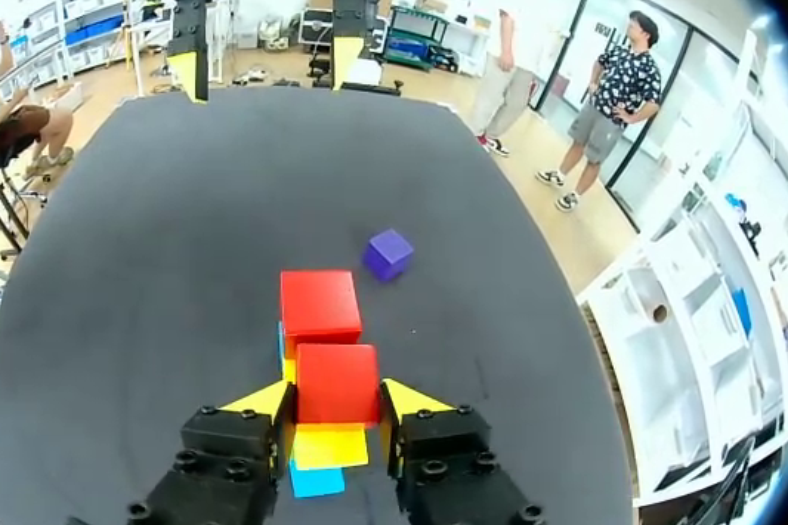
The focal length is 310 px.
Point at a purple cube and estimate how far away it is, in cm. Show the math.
Pixel: (389, 252)
Endpoints: (372, 269), (403, 238)
Size in the image = sqrt((403 - 372)**2 + (269 - 238)**2) = 44 px
Actual size ~ 3.9 cm
Depth = focal length * actual size / size in the image = 310 * 3.9 / 44 = 27.5 cm
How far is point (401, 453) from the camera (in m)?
0.07
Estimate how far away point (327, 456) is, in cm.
11.1
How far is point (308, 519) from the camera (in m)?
0.16
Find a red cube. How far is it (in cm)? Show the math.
Pixel: (336, 376)
Endpoints: (297, 383), (379, 383)
Size in the image = 379 - 297 = 82 px
Actual size ~ 2.7 cm
Depth = focal length * actual size / size in the image = 310 * 2.7 / 82 = 10.2 cm
